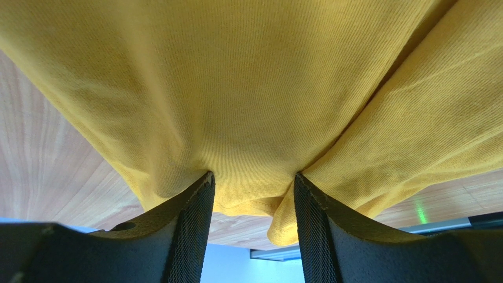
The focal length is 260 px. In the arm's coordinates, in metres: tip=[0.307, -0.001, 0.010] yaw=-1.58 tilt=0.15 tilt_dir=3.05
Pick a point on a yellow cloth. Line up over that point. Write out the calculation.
Yellow cloth: pixel (338, 89)
Going straight down, the gripper lands at: (253, 176)
Offset right in the picture ≈ 0.030 m
Offset up in the picture ≈ 0.071 m
Picture right, in the arm's axes = (cos(yaw), sin(yaw)) = (cos(-1.58), sin(-1.58)) = (-0.009, -1.000)
Picture up, in the arm's axes = (-sin(yaw), cos(yaw)) = (1.000, -0.009)
Move = offset right × picture right + offset up × picture up = 0.030 × (-0.009, -1.000) + 0.071 × (1.000, -0.009) = (0.071, -0.031) m
New position = tip + move = (0.307, -0.001) + (0.071, -0.031) = (0.378, -0.032) m
Distance to move = √(0.071² + (-0.031)²) = 0.077 m
Lined up before the move (within 0.02 m)? 0.077 ≥ 0.02, so no
